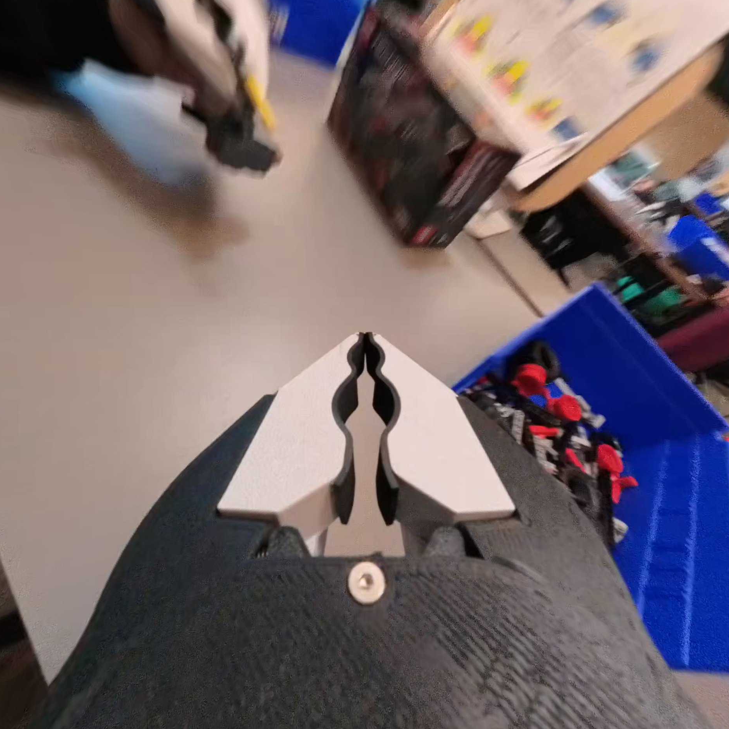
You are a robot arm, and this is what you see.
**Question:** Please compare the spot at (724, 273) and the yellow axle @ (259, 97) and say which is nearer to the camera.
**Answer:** the yellow axle @ (259, 97)

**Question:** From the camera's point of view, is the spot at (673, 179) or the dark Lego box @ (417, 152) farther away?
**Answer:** the spot at (673, 179)

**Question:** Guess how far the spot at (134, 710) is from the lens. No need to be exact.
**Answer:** roughly 4 cm

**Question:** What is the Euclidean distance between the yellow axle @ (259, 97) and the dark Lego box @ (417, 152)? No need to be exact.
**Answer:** roughly 23 cm

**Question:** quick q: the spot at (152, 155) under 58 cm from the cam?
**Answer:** yep

